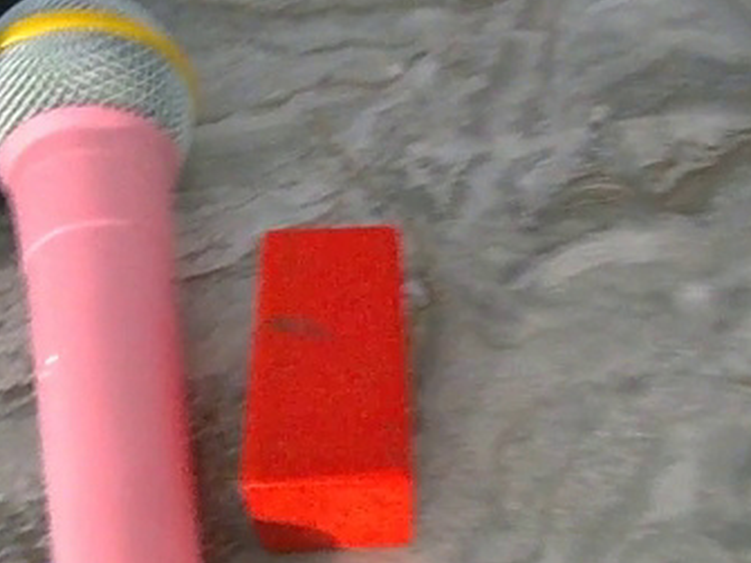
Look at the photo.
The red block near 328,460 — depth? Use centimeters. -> 15.3cm
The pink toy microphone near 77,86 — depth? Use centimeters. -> 19.0cm
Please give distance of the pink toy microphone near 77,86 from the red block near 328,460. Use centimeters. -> 10.2cm
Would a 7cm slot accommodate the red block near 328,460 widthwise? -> yes
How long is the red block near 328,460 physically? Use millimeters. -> 64mm
